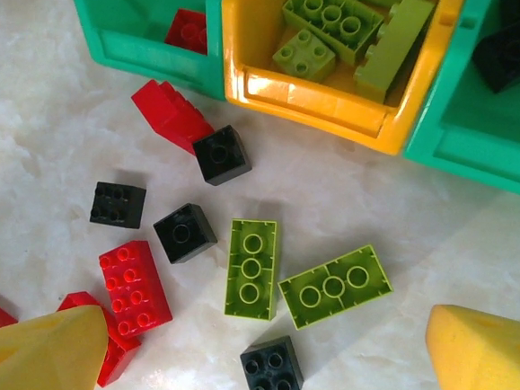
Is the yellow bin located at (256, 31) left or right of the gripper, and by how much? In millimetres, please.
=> About 6 mm to the left, I think.
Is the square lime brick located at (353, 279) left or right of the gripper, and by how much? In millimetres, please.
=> About 55 mm to the right, I think.
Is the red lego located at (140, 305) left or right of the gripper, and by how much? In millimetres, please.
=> About 88 mm to the left, I think.
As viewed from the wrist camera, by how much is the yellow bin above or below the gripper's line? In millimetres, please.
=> Target offset 66 mm up.
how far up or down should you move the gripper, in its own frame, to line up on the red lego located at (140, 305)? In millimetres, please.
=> It's 108 mm down in the gripper's frame.
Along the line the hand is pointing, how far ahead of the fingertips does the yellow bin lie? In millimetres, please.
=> Roughly 181 mm.
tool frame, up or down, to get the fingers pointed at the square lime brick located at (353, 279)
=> It's down.
